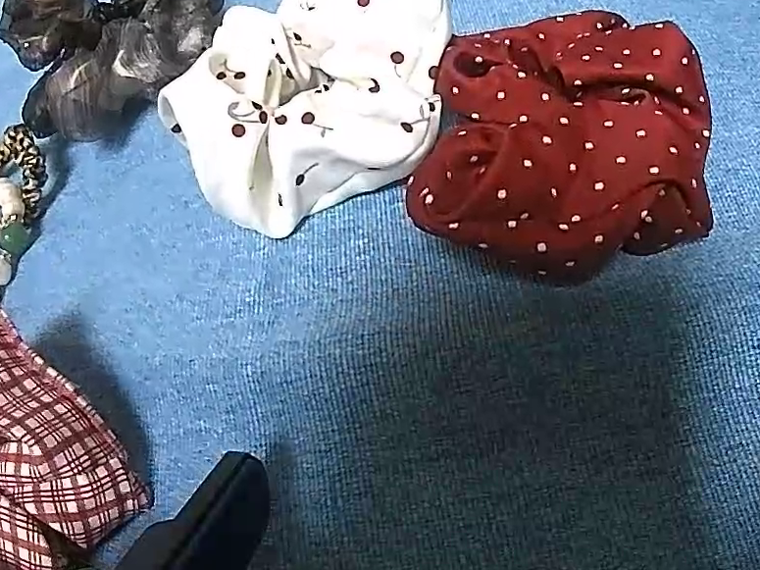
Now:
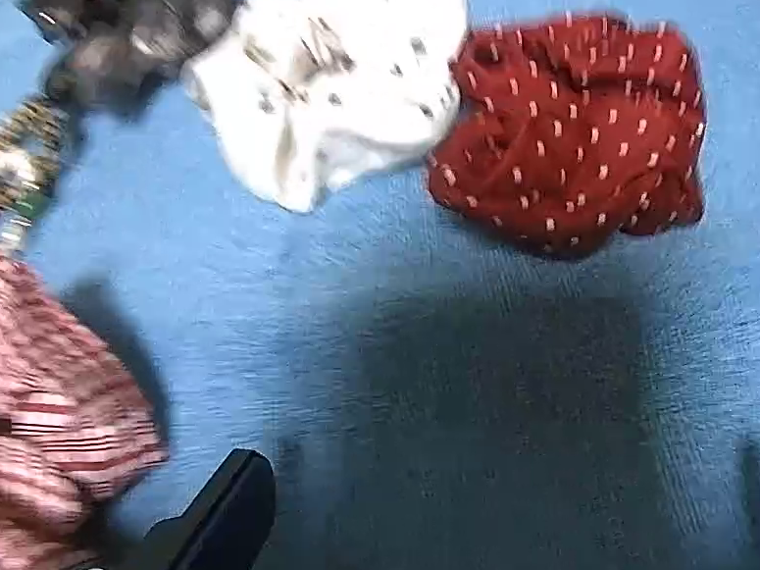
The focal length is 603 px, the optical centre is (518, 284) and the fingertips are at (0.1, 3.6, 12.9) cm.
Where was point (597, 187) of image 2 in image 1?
[593, 203]
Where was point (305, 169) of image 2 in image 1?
[281, 192]
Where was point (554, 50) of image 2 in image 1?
[545, 56]
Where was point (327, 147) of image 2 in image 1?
[306, 169]
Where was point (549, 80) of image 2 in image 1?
[539, 89]
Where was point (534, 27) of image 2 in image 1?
[523, 34]
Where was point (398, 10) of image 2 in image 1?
[375, 21]
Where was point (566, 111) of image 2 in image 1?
[557, 121]
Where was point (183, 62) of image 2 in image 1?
[163, 85]
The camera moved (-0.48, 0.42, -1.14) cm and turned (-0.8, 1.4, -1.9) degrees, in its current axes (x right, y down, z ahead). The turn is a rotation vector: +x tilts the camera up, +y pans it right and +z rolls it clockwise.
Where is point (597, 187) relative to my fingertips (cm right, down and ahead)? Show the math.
In image 1: (593, 203)
Lens distortion: small
Without the rotation = (593, 203) rotated by (0.8, -1.4, 1.9) degrees = (581, 197)
Disparity in x = 581 - 597 = -16 px
Pixels from centre = 581 - 518 = 63 px
Depth = (focal length · move right - pixels from centre · move ahead) / disparity = (603 · (-0.48) - 63 · (-1.14)) / (-16) = (-289.44 - (-71.82)) / (-16) = -217.62 / (-16) = 13.6 cm
Right of the camera = (x - centre x) · depth / focal length = (597 - 518) · 13.6 / 603 = 1.8 cm
Down from the camera = (y - centre y) · depth / focal length = (187 - 284) · 13.6 / 603 = -2.2 cm
Offset = (right, down, depth) - fingertips = (1.8, -2.2, 13.6) - (0.1, 3.6, 12.9) = (1.7, -5.8, 0.7) cm
Is that point where the fingertips would close? no
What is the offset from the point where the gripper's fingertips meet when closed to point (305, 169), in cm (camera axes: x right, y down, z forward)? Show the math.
In image 1: (281, 192)
Lens distortion: large, but it mostly cancels out here
Without the rotation = (281, 192) rotated by (0.8, -1.4, 1.9) degrees = (267, 174)
Disparity in x = 267 - 305 = -38 px
Pixels from centre = 267 - 518 = -251 px
Depth = (focal length · move right - pixels from centre · move ahead) / disparity = (603 · (-0.48) - (-251) · (-1.14)) / (-38) = (-289.44 - 286.14) / (-38) = -575.58 / (-38) = 15.1 cm
Right of the camera ≈ -5.7 cm
Down from the camera ≈ -3.1 cm
Offset = (right, down, depth) - fingertips = (-5.7, -3.1, 15.1) - (0.1, 3.6, 12.9) = (-5.8, -6.7, 2.2) cm
Is that point where the fingertips would close? no
